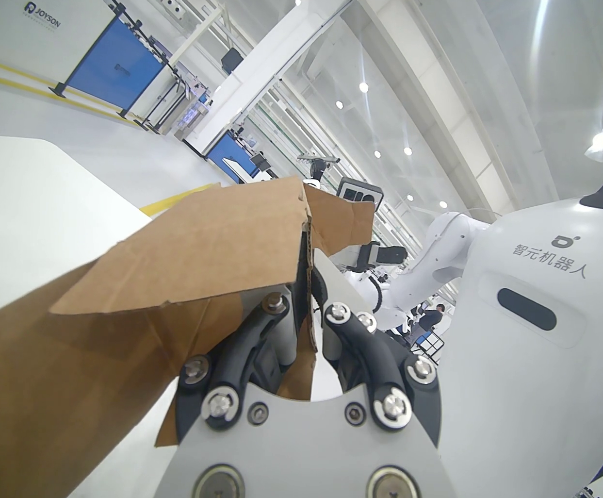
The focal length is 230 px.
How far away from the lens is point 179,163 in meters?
4.23

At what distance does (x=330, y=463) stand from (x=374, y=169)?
692.8 centimetres

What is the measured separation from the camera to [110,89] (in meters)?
3.10

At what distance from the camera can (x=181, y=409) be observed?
6.3 centimetres

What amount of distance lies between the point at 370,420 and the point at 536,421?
30.1cm

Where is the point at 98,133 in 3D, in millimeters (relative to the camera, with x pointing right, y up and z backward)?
(-2341, 1324, -2585)

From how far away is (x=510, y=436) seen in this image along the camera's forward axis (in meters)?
0.22

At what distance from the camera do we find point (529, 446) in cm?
20.6

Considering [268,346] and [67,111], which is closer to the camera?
[268,346]

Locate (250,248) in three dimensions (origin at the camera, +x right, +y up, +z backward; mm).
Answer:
(-19, 0, -85)

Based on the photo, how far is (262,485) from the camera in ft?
0.15

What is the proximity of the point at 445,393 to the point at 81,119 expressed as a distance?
151.63 inches

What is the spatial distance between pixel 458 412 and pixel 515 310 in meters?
0.15

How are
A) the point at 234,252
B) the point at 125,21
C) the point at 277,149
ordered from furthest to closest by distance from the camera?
the point at 277,149 → the point at 125,21 → the point at 234,252

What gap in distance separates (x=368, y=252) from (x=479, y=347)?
7.48 inches

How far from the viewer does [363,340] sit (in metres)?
0.08

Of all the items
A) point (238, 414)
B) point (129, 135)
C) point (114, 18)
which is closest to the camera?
point (238, 414)

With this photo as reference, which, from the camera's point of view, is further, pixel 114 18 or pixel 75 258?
pixel 114 18

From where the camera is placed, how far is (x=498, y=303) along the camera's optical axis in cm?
26.7

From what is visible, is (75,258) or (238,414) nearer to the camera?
(238,414)

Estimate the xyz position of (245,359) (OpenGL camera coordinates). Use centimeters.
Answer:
(-1.8, -3.5, -7.4)

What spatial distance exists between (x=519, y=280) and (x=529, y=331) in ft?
0.18

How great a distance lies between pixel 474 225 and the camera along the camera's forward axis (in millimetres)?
408
